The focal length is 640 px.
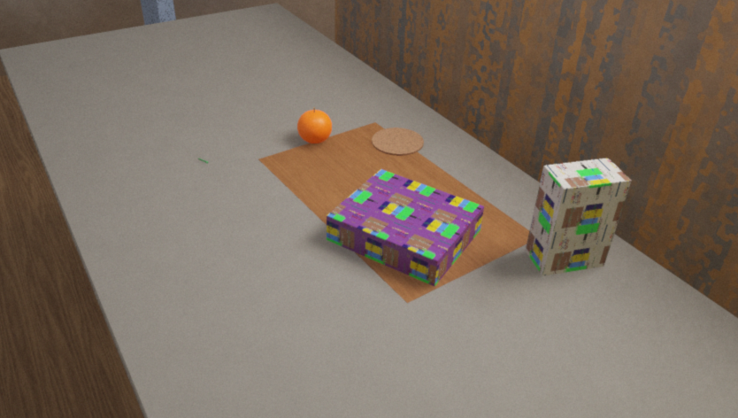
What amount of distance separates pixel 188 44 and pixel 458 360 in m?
1.175

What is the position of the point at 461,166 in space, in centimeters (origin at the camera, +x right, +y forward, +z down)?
(17.4, 121.2, -8.1)

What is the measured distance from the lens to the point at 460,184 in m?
1.161

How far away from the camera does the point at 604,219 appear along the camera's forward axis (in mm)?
927

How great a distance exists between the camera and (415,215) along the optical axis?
3.273 feet

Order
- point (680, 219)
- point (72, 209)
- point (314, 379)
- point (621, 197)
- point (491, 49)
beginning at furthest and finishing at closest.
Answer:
point (491, 49) → point (680, 219) → point (72, 209) → point (621, 197) → point (314, 379)

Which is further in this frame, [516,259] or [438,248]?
[516,259]

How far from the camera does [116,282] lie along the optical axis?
93.1 cm

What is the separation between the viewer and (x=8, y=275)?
220.1cm

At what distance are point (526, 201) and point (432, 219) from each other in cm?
22.3

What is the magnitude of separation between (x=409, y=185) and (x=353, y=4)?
106.2cm

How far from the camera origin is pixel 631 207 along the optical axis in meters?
1.271

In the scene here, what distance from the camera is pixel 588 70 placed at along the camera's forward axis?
126.0 cm

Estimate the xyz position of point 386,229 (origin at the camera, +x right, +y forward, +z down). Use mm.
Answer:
(26, 967, 31)

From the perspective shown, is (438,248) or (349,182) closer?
(438,248)

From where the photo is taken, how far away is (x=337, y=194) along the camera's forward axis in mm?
1126

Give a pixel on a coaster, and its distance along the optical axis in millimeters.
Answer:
(397, 142), 1269 millimeters

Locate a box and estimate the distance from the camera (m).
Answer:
[576,215], 0.909 m

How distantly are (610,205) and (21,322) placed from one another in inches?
73.00
